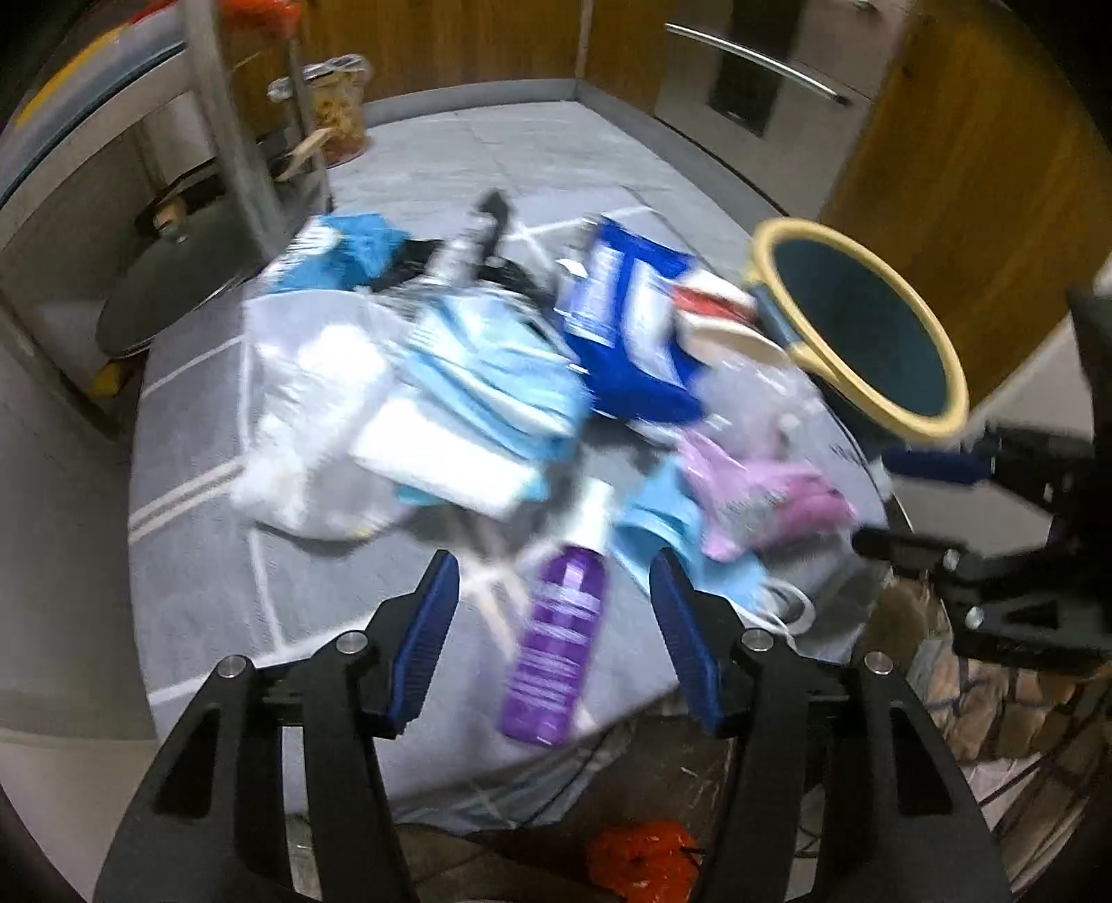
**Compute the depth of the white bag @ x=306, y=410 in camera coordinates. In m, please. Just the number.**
0.183

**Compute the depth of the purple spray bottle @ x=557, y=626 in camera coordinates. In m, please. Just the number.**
0.165

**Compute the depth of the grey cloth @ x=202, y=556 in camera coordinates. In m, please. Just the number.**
0.188

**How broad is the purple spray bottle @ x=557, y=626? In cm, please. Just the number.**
3.0

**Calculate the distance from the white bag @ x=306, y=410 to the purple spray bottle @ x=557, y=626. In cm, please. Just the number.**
15.3

